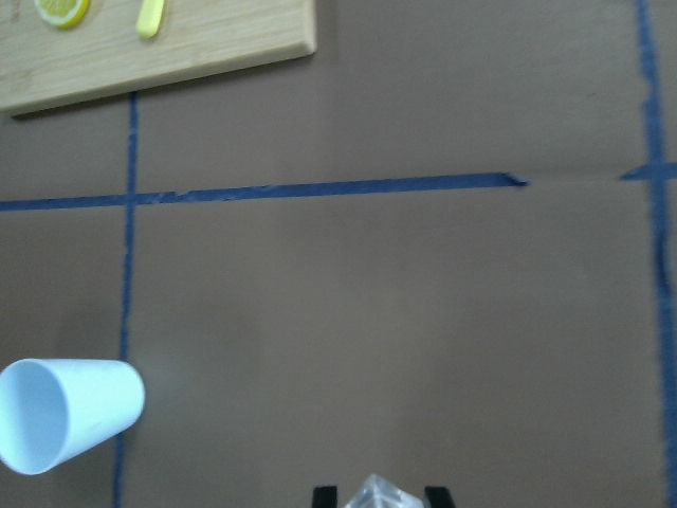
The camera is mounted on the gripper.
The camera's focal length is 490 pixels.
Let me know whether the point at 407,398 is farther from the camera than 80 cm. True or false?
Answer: false
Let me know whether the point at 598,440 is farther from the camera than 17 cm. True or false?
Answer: true
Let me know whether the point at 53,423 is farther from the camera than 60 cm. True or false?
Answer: false
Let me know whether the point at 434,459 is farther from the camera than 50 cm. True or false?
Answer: false
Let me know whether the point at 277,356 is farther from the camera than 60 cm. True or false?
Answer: false
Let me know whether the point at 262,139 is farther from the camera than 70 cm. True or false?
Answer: false
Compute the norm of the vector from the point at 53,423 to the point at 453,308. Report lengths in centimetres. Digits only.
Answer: 31.7
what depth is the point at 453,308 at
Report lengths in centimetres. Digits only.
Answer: 32.7
